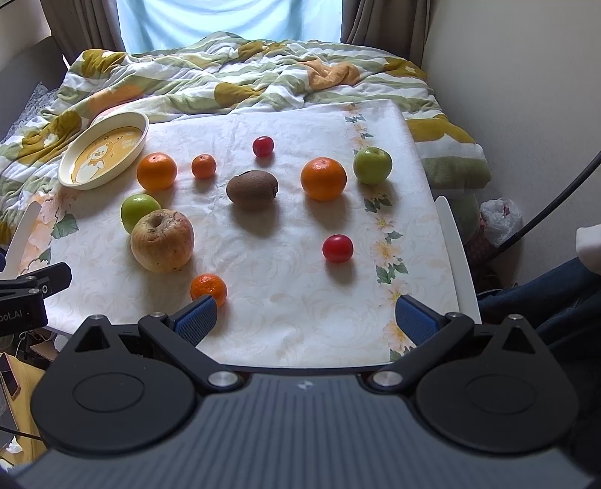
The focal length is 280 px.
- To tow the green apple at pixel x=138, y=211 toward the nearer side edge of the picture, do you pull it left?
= yes
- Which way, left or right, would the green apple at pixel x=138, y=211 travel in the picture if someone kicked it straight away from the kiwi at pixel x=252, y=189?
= left
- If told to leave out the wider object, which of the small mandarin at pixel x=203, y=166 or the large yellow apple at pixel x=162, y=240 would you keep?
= the small mandarin
